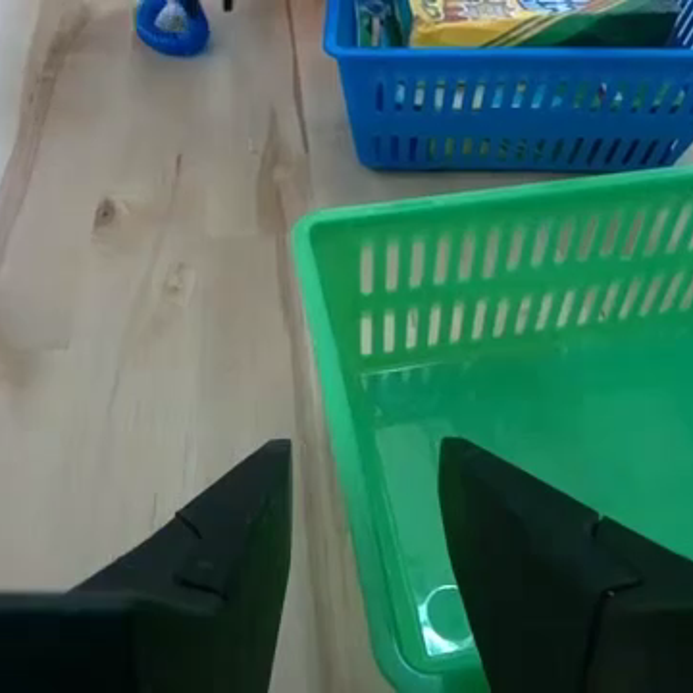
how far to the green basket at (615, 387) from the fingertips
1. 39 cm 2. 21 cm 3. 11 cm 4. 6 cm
3
